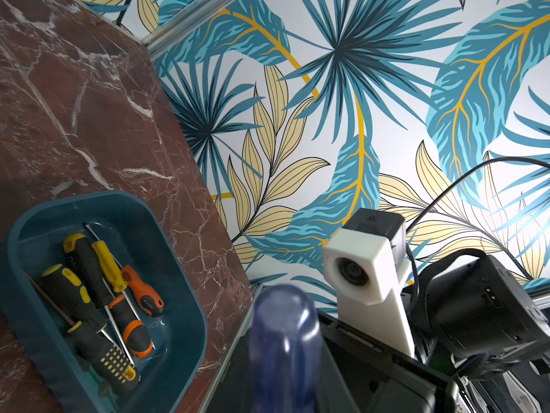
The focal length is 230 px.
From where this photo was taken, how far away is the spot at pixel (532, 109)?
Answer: 52.0 centimetres
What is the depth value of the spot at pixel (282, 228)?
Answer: 70.4 centimetres
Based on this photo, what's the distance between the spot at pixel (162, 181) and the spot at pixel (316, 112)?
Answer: 41.8 centimetres
